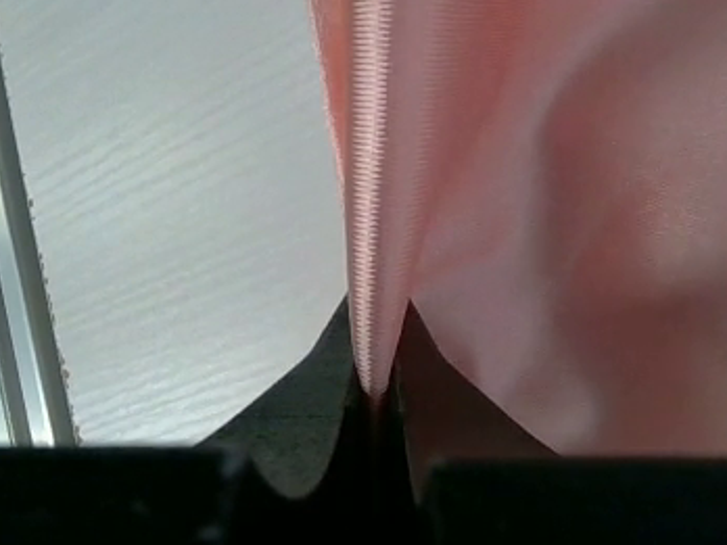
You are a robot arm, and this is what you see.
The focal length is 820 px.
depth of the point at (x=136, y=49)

21.9 cm

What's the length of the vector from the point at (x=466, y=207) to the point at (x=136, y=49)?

10.9 cm

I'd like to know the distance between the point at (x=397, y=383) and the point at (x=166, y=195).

13.4 cm

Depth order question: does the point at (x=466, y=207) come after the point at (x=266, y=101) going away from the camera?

Nope

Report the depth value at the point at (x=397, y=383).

9.9 cm

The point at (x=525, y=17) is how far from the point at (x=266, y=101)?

6.9 cm

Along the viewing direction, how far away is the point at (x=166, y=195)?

21.6 cm

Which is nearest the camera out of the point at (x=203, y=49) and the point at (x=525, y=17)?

The point at (x=525, y=17)

